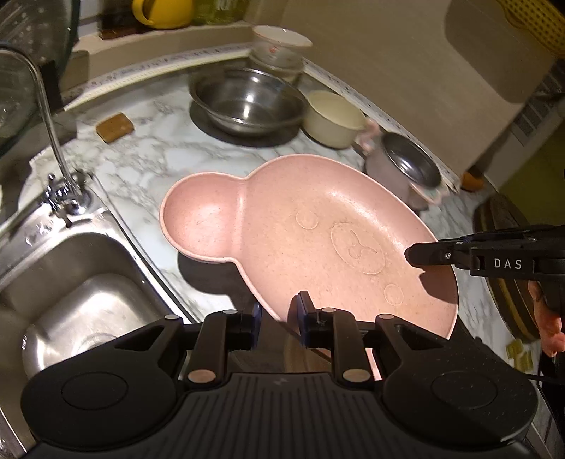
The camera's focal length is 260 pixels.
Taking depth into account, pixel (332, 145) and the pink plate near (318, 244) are 28.1 cm apart.
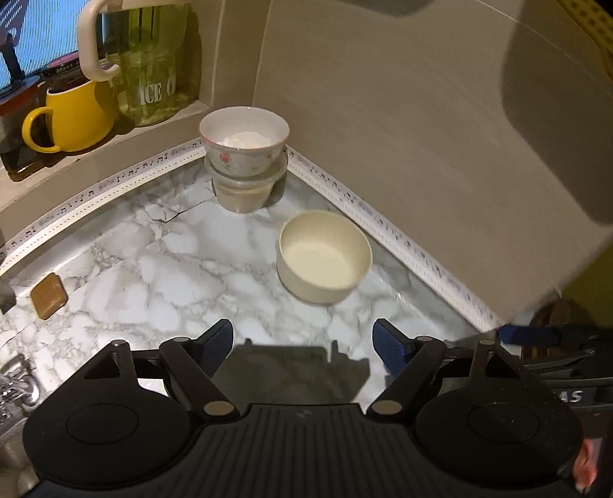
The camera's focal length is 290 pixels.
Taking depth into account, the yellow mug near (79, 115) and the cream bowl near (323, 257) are 36.1 cm apart.
